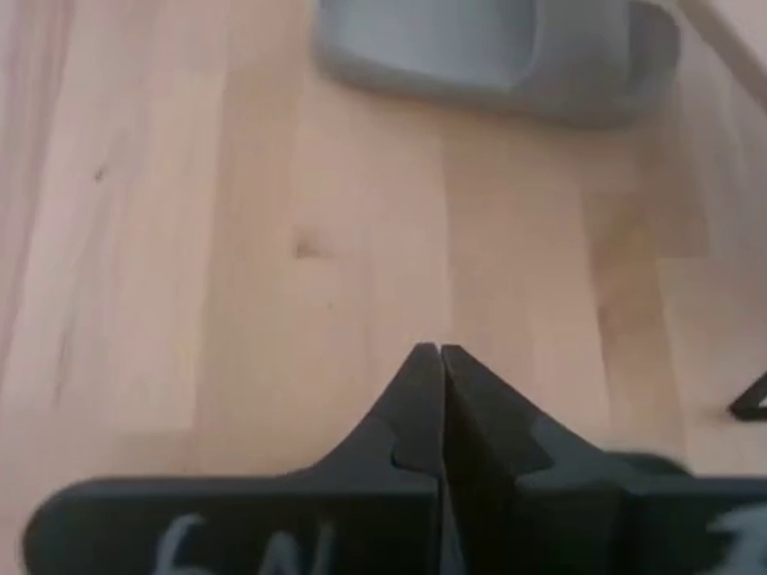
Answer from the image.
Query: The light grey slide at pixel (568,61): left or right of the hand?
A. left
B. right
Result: B
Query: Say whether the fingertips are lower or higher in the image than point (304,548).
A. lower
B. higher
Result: B
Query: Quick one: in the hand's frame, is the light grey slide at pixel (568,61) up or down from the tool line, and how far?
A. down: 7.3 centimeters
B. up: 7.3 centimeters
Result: B
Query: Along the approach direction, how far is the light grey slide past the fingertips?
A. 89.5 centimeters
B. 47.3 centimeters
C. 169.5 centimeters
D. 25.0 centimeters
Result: D
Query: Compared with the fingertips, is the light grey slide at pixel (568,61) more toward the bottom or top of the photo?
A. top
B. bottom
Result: A
